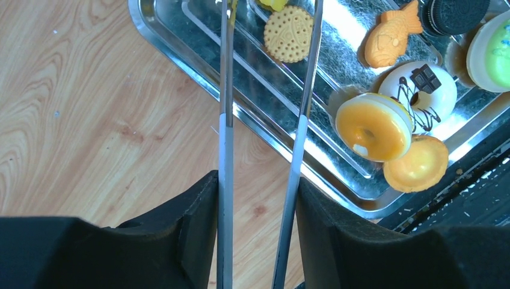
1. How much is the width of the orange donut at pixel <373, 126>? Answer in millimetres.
65 mm
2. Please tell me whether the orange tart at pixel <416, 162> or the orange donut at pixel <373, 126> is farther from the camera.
The orange tart
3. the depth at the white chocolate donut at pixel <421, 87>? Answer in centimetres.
22.3 cm
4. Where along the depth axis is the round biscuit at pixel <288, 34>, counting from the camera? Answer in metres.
0.233 m
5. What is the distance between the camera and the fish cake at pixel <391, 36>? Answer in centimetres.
22.5 cm
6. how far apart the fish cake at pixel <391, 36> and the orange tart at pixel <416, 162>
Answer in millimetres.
123 mm
